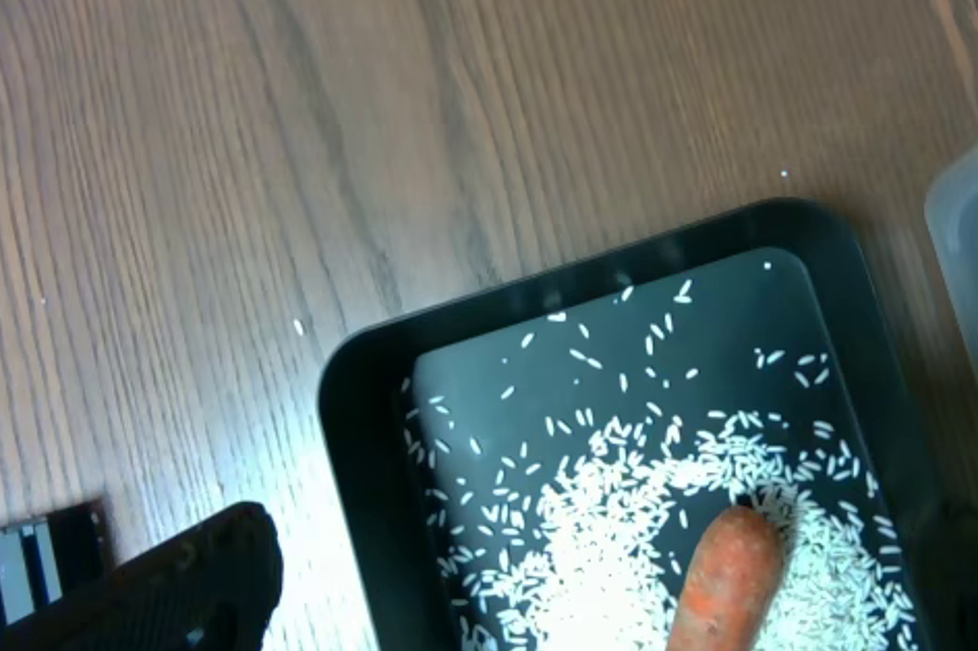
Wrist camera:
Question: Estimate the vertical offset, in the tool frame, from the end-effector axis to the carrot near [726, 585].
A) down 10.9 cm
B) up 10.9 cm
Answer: A

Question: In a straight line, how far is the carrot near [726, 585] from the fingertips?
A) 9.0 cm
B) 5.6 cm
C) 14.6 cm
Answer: C

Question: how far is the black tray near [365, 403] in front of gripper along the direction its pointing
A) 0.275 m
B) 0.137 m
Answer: B

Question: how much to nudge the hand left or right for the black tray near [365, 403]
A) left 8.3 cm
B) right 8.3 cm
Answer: A

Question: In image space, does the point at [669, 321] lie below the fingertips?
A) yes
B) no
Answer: B

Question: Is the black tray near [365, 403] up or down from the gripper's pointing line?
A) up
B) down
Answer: B

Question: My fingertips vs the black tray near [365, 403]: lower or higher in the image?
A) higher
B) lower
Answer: B

